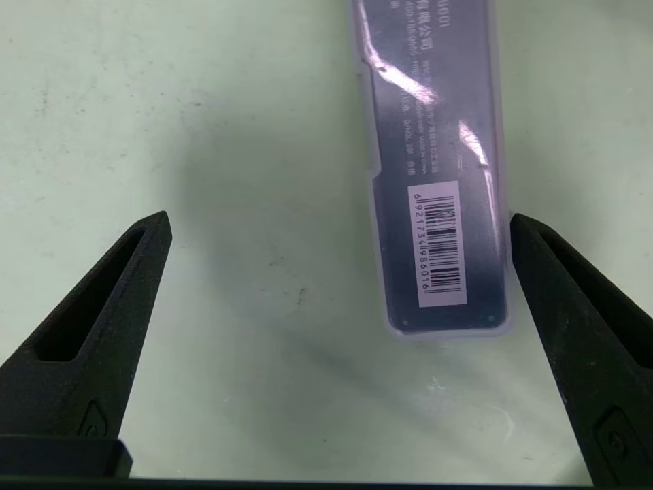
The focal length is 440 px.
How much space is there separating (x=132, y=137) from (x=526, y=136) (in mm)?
122

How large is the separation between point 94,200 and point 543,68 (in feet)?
0.481

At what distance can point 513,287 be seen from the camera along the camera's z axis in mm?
134

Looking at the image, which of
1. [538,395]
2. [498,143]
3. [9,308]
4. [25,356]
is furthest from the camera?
[9,308]

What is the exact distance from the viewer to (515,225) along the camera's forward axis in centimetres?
12.3

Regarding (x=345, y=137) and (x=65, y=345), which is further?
(x=345, y=137)

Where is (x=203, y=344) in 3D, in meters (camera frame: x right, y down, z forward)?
(-0.044, 0.036, 0.155)

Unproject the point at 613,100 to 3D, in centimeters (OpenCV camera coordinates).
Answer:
(7.6, -3.8, 12.1)

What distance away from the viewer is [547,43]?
12.1 cm

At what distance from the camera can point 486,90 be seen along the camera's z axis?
112 millimetres

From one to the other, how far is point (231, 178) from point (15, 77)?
87 millimetres

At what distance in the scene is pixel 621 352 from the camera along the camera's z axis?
0.251ft

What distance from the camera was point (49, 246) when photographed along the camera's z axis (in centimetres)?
15.8

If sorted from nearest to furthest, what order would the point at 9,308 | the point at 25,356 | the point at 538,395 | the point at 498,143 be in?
1. the point at 25,356
2. the point at 498,143
3. the point at 538,395
4. the point at 9,308

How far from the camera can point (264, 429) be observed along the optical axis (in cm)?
15.8

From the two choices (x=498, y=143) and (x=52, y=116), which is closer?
(x=498, y=143)

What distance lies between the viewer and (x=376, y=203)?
124mm

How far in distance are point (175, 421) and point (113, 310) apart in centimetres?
10.1

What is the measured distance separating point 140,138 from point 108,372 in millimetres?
92

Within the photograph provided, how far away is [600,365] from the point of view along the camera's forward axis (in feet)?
0.261

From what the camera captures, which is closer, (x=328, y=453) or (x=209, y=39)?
(x=209, y=39)

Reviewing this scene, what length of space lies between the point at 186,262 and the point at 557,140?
0.393 feet

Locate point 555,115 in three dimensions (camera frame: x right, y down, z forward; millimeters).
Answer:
(62, -35, 124)
